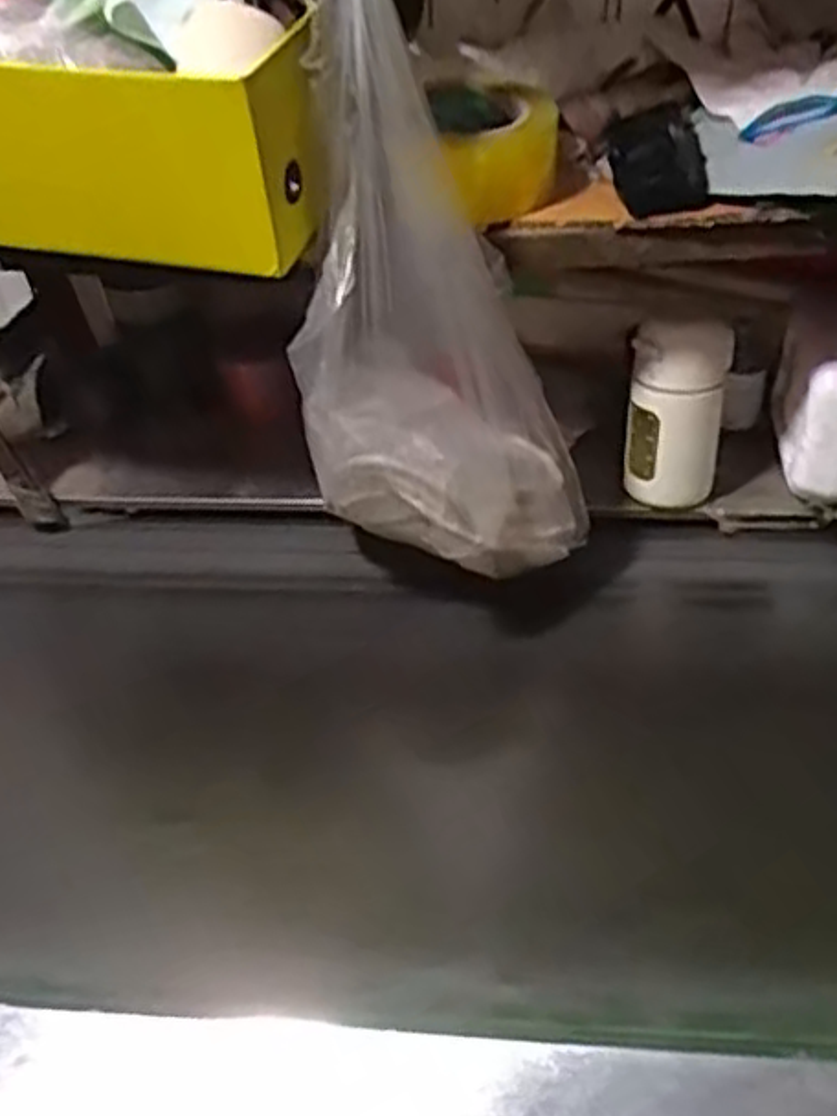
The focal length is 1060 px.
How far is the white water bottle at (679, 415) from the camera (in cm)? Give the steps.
Opposite edges: (685, 320), (669, 511)
Physical size ≈ 15.6 cm
Apparent size = √((685 - 669)² + (511 - 320)²) = 192 px
Distance from the camera = focal length · physical size / apparent size = 1060 · 15.6 / 192 = 86.1 cm
